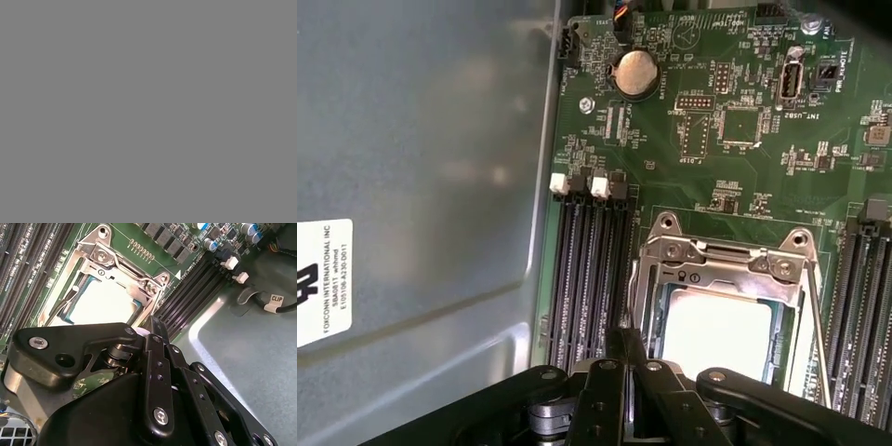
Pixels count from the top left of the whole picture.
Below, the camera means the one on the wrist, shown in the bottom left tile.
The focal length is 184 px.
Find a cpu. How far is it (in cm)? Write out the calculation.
Pixel: (104, 302)
Opposite edges: (77, 302), (133, 302)
Span in the image = 133 - 77 = 56 px
Real span ≈ 4.1 cm
Depth = focal length · real span / span in the image = 184 · 4.1 / 56 = 13.5 cm
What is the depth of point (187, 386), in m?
0.086
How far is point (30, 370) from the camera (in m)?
0.063
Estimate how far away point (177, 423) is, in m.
0.070
